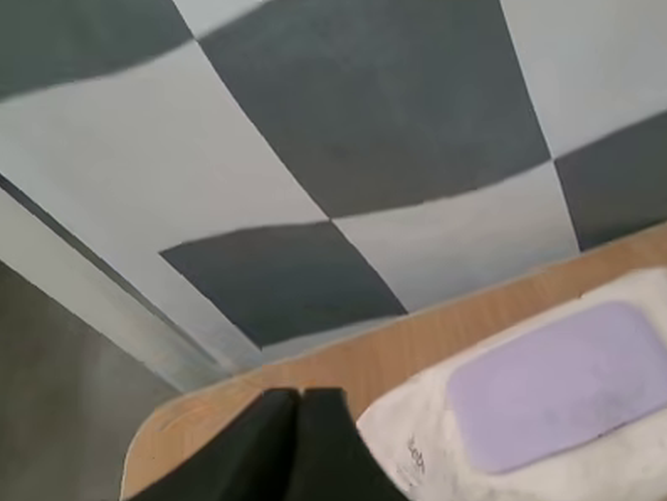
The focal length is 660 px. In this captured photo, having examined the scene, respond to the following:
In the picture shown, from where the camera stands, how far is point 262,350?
1.825ft

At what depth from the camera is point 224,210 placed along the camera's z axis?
43.5 cm

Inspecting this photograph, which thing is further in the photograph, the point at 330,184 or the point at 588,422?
the point at 330,184

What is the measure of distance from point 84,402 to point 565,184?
1.443 meters

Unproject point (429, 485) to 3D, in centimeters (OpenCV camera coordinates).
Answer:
(4.8, 11.9, 32.2)

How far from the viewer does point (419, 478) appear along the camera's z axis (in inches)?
13.05

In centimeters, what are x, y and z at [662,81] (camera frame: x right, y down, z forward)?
(18.8, -9.7, 36.6)

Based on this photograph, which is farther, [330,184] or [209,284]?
[209,284]

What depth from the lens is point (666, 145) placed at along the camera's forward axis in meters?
0.390

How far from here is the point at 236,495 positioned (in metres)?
0.082

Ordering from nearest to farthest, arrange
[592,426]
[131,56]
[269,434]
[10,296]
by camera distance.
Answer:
[269,434] < [592,426] < [131,56] < [10,296]

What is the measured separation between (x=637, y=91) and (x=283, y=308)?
0.960 feet

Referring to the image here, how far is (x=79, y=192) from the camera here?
1.404 feet

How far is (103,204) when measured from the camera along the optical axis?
435 mm

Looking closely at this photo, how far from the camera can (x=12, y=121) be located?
38.8 centimetres

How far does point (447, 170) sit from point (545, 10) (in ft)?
0.345

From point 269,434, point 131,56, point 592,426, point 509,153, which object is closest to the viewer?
point 269,434

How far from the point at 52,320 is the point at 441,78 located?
1.740m

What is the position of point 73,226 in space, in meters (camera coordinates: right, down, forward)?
(-0.173, -0.016, 0.450)

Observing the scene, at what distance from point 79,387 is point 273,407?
65.22 inches

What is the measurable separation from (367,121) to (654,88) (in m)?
0.166

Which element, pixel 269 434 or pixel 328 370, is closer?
pixel 269 434

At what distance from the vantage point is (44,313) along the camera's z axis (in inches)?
74.92
